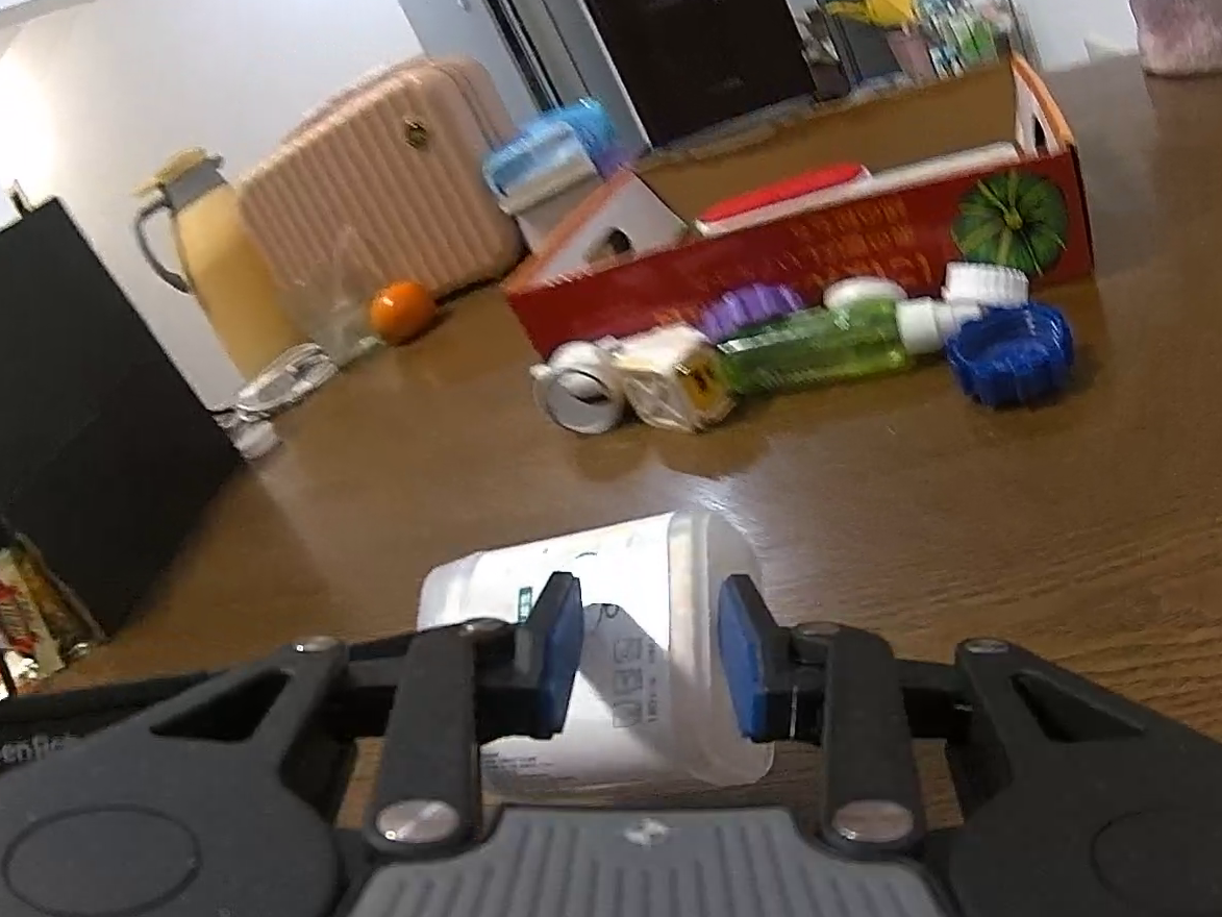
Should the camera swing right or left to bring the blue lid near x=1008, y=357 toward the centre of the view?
right
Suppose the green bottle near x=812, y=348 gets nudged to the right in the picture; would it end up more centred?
no
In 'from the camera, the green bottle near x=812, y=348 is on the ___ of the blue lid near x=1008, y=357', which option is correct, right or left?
left
